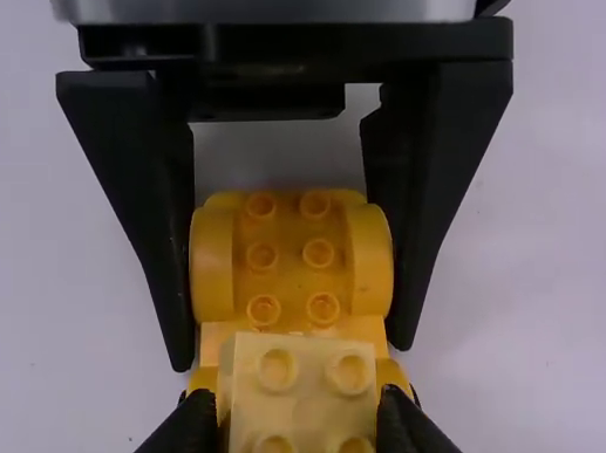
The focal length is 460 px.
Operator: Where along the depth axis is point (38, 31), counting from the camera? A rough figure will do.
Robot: 19 centimeters
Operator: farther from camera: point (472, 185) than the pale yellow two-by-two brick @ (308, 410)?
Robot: yes
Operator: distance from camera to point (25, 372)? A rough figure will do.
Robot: 13 centimeters
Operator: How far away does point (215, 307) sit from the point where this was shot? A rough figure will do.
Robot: 12 centimeters
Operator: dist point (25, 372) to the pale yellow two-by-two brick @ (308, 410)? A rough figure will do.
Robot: 10 centimeters
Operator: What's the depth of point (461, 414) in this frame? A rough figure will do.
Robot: 14 centimeters
